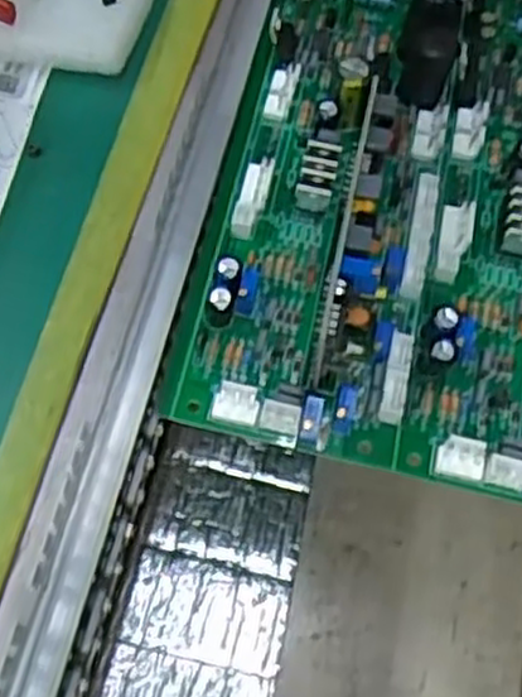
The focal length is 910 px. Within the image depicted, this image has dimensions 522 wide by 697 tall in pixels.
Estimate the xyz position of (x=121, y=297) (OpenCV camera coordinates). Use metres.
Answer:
(-0.038, -0.014, 0.244)

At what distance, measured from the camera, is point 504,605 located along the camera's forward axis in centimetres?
33.5

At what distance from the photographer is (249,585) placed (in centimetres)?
32.5

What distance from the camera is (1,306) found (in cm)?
24.6

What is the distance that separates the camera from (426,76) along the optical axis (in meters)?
0.279

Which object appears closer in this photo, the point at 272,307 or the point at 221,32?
the point at 272,307

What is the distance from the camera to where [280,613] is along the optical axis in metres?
0.322

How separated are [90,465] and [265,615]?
118 mm

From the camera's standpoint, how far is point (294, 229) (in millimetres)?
271

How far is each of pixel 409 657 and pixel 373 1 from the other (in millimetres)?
227

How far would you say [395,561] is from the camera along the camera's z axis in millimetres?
339

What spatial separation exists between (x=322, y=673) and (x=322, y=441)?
0.390 feet

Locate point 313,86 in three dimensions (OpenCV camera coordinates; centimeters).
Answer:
(1.7, -8.5, 29.2)

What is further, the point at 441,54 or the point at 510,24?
the point at 510,24

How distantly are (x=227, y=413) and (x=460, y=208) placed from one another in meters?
0.096

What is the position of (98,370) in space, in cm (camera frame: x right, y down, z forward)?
(-4.3, 0.6, 23.6)

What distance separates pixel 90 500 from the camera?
0.757 ft

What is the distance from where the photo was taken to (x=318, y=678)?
0.323 meters

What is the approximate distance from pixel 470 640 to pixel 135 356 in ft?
0.562

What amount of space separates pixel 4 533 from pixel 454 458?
0.378 feet
